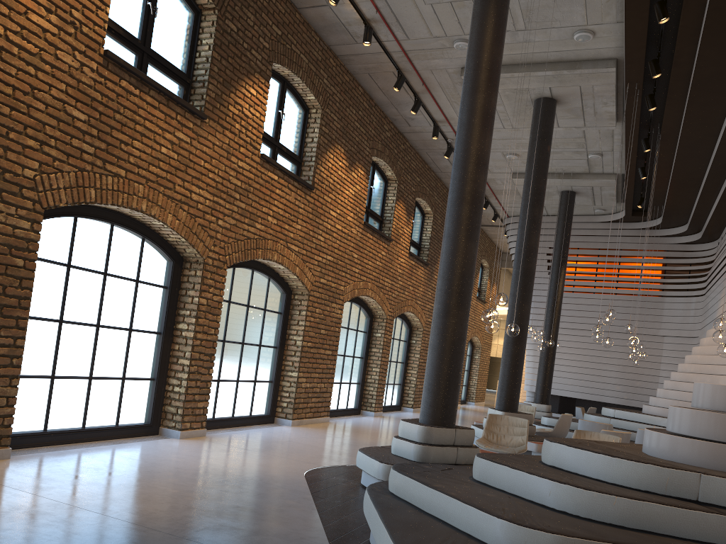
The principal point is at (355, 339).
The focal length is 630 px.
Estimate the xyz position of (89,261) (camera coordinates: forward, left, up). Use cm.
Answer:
(656, 279, 82)

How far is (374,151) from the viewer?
40.0 ft

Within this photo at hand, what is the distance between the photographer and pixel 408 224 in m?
14.5

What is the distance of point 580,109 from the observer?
35.3 ft

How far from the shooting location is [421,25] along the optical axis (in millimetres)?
9015

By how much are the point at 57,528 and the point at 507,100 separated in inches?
385

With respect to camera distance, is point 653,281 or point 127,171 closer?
point 127,171

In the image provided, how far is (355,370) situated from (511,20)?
24.2ft

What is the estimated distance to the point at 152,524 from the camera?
4204 mm

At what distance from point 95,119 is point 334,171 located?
17.3ft

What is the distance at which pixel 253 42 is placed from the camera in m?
8.16

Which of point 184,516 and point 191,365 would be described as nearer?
point 184,516

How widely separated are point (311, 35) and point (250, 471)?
6.76m

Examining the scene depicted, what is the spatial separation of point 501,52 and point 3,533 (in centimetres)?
610

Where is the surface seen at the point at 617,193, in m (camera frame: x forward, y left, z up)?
(15.57, -6.53, 3.64)

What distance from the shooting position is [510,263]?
25002mm

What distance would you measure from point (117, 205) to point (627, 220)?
14809 mm

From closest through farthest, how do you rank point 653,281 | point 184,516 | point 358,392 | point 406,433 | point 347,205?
point 184,516 < point 406,433 < point 347,205 < point 358,392 < point 653,281

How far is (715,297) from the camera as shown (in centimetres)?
1350

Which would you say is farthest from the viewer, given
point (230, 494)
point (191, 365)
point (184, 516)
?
point (191, 365)

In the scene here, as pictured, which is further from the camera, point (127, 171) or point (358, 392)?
point (358, 392)

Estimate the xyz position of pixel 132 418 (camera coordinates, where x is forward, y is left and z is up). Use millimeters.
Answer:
(7396, 2645, -932)

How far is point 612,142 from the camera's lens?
40.5 ft
